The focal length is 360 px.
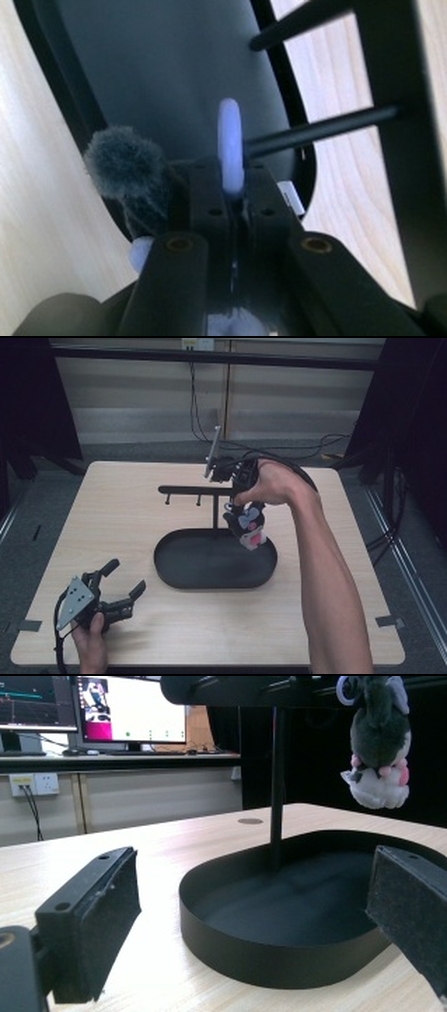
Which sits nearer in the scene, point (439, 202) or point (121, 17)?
point (439, 202)

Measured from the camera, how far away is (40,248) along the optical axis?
11.36 inches

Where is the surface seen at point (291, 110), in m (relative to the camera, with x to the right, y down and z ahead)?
(0.050, -0.042, 0.272)

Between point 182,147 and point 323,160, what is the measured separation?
11.2 cm

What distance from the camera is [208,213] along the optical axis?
0.080 m

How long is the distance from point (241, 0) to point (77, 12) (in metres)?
0.116

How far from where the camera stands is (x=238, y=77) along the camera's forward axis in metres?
0.266

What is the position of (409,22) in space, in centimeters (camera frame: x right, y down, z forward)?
(4.4, -3.5, 8.9)

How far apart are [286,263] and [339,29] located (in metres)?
0.240

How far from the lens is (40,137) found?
266mm

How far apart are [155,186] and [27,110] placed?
21.1cm

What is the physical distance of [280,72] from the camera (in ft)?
0.872

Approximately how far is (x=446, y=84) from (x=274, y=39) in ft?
0.529

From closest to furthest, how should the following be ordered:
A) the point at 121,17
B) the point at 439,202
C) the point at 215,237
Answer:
the point at 215,237 → the point at 439,202 → the point at 121,17

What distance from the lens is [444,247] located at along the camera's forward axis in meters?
0.099

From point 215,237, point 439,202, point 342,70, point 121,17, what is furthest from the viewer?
point 342,70

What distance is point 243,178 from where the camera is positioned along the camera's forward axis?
10.3 centimetres

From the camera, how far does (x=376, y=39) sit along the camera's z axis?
10.1cm

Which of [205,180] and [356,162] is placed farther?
[356,162]

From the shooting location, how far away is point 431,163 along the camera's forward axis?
0.312 ft

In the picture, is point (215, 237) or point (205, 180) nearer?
point (215, 237)

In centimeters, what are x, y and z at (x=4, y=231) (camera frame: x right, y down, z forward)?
(-18.0, 5.3, 28.2)

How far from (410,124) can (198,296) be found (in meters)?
0.074
